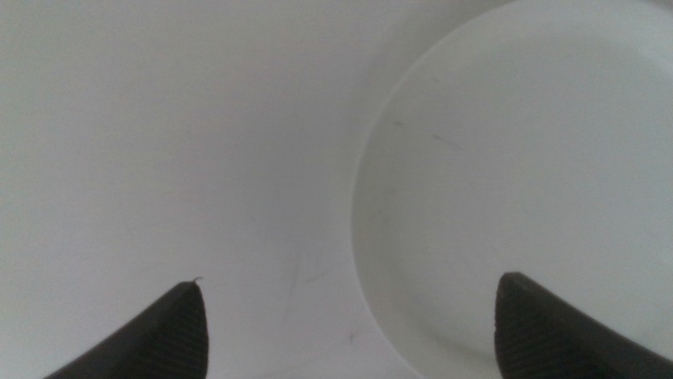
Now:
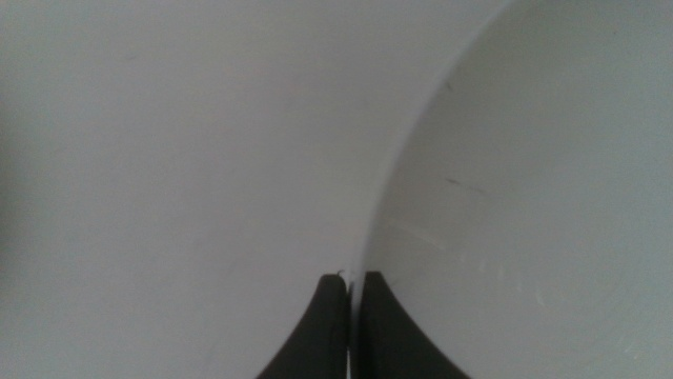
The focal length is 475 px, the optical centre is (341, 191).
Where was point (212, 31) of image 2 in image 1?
out of view
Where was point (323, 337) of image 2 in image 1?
on the gripper
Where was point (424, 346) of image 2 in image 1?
on the gripper
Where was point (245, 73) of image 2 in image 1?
out of view
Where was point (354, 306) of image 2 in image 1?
on the gripper
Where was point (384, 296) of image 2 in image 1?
on the gripper
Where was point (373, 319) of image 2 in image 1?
on the gripper
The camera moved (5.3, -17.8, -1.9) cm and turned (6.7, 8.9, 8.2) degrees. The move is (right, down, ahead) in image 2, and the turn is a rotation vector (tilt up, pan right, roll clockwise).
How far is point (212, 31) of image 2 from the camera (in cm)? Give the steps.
In image 1: out of view, so can't triangulate
Depth by eye ≈ 21.5 cm
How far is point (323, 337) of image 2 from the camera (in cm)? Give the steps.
In image 1: it moves with the camera, so can't triangulate
Depth by eye ≈ 8.6 cm
